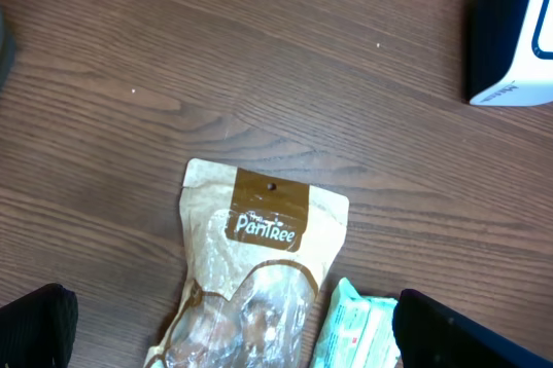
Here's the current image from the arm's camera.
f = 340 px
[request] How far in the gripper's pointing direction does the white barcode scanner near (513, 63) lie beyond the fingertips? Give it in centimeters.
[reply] 22 cm ahead.
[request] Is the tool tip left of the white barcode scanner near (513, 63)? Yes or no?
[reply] yes
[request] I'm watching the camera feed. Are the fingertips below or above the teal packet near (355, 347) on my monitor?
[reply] The fingertips appear above the teal packet near (355, 347) in the picture.
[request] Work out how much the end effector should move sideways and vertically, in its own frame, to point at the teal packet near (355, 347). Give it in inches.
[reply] To center the teal packet near (355, 347) on the tool axis, the gripper moves 4 in to the right and 7 in down.
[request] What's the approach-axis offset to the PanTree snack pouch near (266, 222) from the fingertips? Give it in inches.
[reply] Something like 7 in.
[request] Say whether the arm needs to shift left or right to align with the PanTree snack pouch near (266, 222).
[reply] The answer is right.
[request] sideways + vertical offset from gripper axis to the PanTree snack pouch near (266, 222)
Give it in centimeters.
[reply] Aligning the claw with the PanTree snack pouch near (266, 222) in the gripper frame takes 3 cm to the right and 8 cm down.
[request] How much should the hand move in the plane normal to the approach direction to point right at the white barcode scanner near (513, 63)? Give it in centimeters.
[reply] Move the gripper 23 cm to the right and 4 cm up.
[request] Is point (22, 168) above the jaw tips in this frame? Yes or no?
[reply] Yes.
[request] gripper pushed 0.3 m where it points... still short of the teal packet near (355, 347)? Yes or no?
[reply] no
